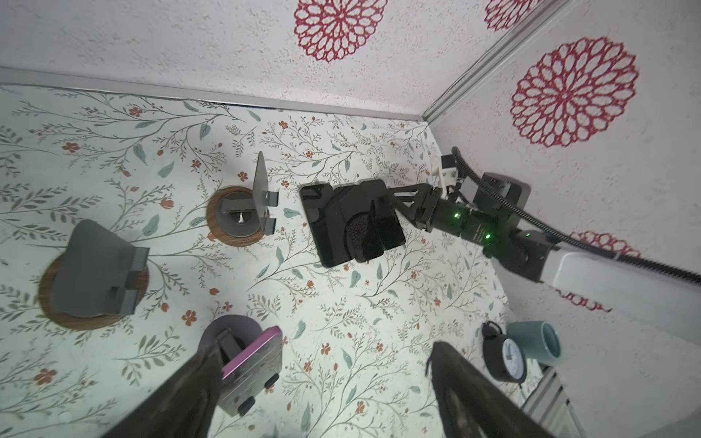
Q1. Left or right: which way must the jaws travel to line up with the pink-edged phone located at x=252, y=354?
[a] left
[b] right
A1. a

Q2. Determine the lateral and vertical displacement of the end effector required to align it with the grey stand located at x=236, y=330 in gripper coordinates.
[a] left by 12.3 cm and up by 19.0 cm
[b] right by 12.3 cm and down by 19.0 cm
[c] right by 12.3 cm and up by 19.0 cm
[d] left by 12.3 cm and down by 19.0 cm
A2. d

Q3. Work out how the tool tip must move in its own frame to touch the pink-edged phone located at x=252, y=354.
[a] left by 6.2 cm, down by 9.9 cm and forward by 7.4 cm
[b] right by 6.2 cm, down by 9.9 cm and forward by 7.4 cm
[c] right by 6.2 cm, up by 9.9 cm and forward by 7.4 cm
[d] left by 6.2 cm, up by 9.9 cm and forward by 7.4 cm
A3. a

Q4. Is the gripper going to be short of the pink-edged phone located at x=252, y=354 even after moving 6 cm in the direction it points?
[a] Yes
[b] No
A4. a

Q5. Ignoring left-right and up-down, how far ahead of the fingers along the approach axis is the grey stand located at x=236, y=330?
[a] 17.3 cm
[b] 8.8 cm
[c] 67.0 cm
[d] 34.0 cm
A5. a

